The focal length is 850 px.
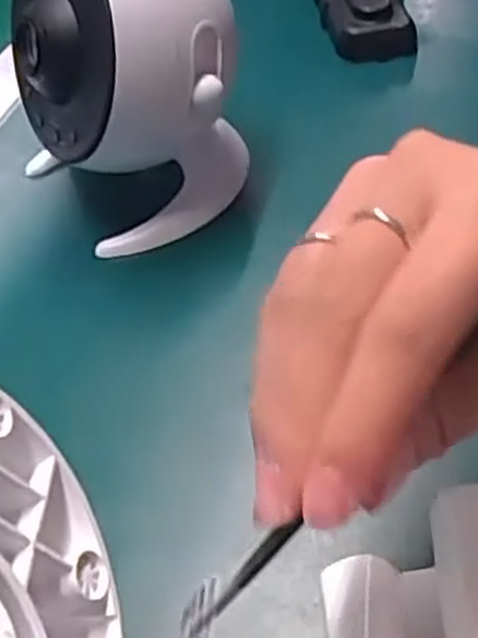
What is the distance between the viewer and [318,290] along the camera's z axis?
195 millimetres

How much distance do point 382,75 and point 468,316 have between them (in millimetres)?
364

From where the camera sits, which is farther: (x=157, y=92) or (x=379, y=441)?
(x=157, y=92)

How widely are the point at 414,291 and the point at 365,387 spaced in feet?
0.077

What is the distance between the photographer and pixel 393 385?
0.575 feet

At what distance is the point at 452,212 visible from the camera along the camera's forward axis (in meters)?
0.187

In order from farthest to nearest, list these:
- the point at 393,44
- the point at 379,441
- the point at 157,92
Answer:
the point at 393,44 > the point at 157,92 > the point at 379,441

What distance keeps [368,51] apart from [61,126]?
0.685 feet

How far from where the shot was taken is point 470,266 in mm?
180

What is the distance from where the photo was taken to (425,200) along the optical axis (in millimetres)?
193

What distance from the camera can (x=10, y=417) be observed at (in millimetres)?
217

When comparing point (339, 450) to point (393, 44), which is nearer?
point (339, 450)

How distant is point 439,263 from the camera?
182mm

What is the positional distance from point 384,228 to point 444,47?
36.5 centimetres

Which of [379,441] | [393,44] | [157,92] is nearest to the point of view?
[379,441]

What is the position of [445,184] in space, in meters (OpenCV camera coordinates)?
(0.048, -0.031, 0.192)

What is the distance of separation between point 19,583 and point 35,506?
19mm

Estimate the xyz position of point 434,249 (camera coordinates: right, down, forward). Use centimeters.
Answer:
(4.3, -1.5, 18.5)

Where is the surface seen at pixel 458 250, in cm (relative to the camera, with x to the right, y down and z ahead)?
(4.8, -1.5, 18.2)

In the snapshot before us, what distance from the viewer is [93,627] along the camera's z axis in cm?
22.0

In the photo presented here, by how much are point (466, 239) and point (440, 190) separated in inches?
0.61

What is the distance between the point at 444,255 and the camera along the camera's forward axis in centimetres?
18.2

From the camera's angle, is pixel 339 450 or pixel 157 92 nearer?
pixel 339 450
